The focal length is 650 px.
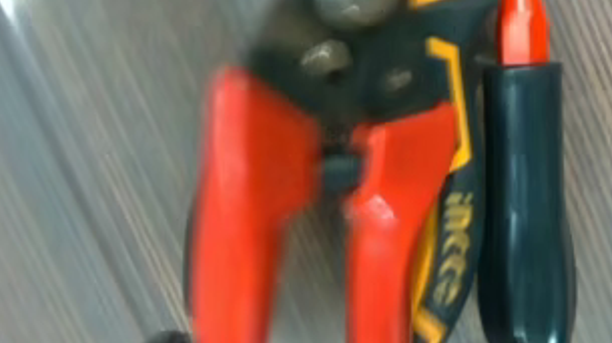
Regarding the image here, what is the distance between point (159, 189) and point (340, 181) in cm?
6.4

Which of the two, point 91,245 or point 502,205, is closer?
point 502,205

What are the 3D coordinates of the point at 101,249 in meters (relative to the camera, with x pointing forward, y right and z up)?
(0.186, -0.056, -0.021)

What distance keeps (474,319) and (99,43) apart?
123 millimetres

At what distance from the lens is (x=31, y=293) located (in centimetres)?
19.3

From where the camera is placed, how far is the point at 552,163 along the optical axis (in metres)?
0.140

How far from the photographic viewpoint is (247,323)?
0.124 metres

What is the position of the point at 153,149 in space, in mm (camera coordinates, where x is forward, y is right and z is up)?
(177, -40, 6)

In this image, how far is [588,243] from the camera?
165 millimetres

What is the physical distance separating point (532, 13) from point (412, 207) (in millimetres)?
51

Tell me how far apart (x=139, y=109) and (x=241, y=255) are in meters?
0.069

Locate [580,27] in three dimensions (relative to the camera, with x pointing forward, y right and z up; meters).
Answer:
(0.151, 0.067, 0.035)

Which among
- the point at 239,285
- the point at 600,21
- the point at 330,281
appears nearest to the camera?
the point at 239,285

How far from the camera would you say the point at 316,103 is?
134mm

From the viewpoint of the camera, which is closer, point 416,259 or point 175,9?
point 416,259

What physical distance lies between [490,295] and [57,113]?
12.1cm

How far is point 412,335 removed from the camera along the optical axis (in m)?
0.139

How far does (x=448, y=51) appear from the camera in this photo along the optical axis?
0.447 ft

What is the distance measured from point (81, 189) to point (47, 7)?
0.050 meters

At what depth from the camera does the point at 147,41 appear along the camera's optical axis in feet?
0.557

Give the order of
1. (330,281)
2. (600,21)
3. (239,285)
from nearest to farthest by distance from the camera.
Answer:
(239,285), (600,21), (330,281)

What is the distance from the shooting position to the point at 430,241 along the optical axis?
0.456ft

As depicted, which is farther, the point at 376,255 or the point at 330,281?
the point at 330,281
